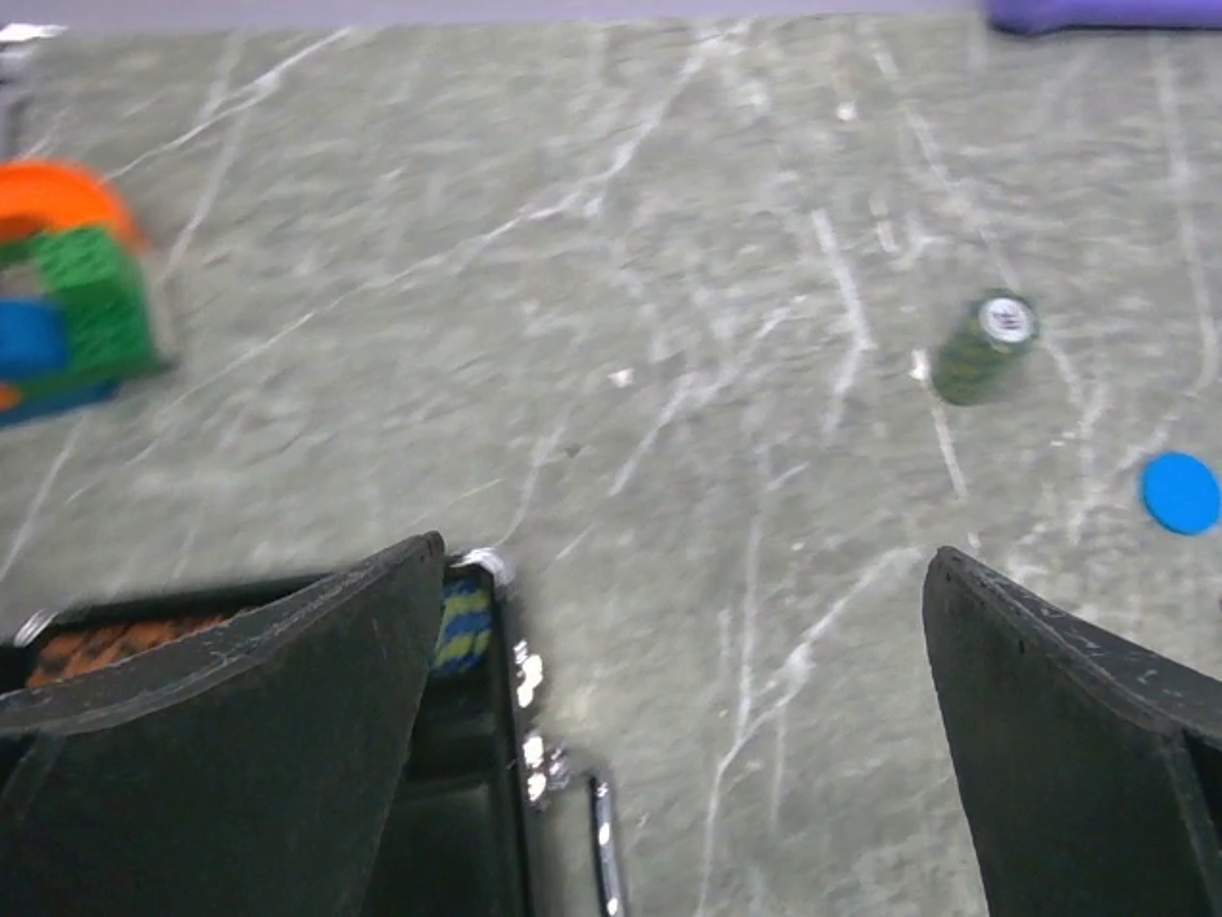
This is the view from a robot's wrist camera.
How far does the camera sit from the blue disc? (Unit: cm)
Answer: 48.6 cm
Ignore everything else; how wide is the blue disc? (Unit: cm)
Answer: 5.0 cm
